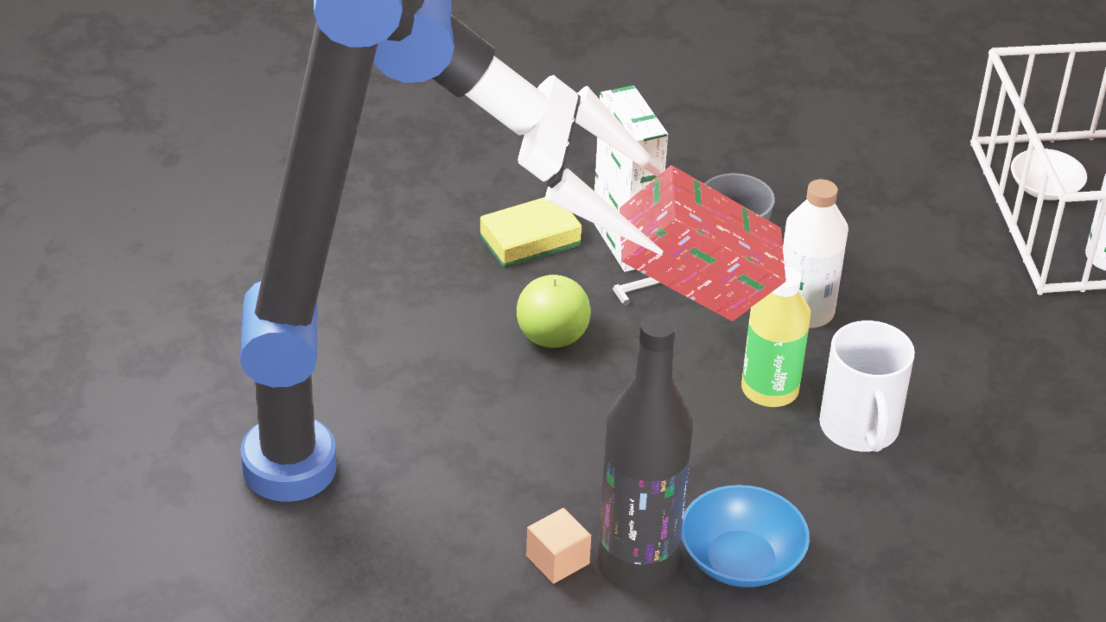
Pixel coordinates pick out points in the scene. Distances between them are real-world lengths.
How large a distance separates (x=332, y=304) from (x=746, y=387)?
447mm

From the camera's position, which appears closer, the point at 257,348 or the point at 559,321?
the point at 257,348

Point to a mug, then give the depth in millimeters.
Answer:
[866,385], 2062 millimeters

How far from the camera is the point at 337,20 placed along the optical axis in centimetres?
168.8

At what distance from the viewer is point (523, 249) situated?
7.557 feet

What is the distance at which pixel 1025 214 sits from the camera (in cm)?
240.6

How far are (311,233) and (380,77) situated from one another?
2.451 feet

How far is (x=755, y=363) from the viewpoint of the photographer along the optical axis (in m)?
2.136

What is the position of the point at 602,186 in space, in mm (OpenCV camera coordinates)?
(54, -135, 2315)

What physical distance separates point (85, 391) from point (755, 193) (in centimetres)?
73.2

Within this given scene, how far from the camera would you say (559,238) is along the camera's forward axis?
7.608 feet

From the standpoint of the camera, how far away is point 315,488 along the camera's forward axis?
6.708ft

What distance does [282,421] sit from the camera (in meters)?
1.996

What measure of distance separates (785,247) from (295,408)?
0.552 m

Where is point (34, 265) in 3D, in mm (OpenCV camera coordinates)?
(-556, -49, 2290)

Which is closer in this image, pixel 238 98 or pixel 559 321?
pixel 559 321

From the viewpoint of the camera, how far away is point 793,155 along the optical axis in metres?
2.475

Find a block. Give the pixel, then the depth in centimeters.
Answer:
[558,545], 196.0 centimeters

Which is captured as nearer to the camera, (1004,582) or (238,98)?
(1004,582)
